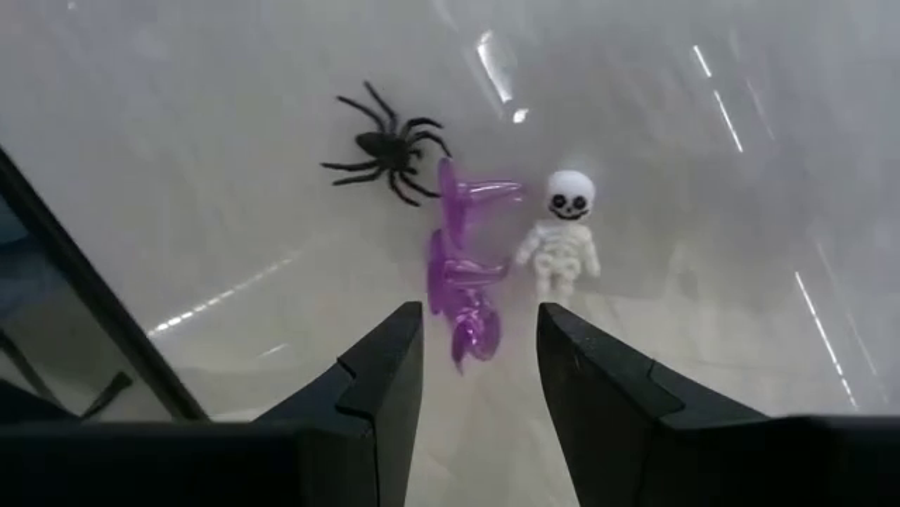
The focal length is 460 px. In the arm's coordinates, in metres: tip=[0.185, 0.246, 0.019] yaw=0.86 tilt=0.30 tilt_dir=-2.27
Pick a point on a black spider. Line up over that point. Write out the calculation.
Black spider: at (386, 145)
Where the gripper would land: (507, 295)
Error right in the image ≈ -0.034 m
Error up in the image ≈ 0.039 m
Image right, in the arm's axes = (cos(yaw), sin(yaw)) = (cos(0.86), sin(0.86)) = (0.652, 0.758)
Image up, in the arm's axes = (-sin(yaw), cos(yaw)) = (-0.758, 0.652)
Move = error right × image right + error up × image up = -0.034 × (0.652, 0.758) + 0.039 × (-0.758, 0.652) = (-0.052, 0.000) m
New position = tip + move = (0.185, 0.246) + (-0.052, 0.000) = (0.133, 0.246) m
Length of the move = √((-0.052)² + 0.000²) = 0.052 m
Lined up before moving (within 0.02 m)? 0.052 ≥ 0.02, so no
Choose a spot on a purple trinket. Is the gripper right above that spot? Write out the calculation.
Purple trinket: at (464, 268)
Where the gripper would land: (507, 295)
Error right in the image ≈ -0.012 m
Error up in the image ≈ 0.007 m
Image right, in the arm's axes = (cos(yaw), sin(yaw)) = (cos(0.86), sin(0.86)) = (0.652, 0.758)
Image up, in the arm's axes = (-sin(yaw), cos(yaw)) = (-0.758, 0.652)
Move = error right × image right + error up × image up = -0.012 × (0.652, 0.758) + 0.007 × (-0.758, 0.652) = (-0.013, -0.005) m
New position = tip + move = (0.185, 0.246) + (-0.013, -0.005) = (0.172, 0.241) m
Length of the move = √((-0.013)² + (-0.005)²) = 0.014 m
Lined up (within 0.02 m)? 0.014 < 0.02, so yes
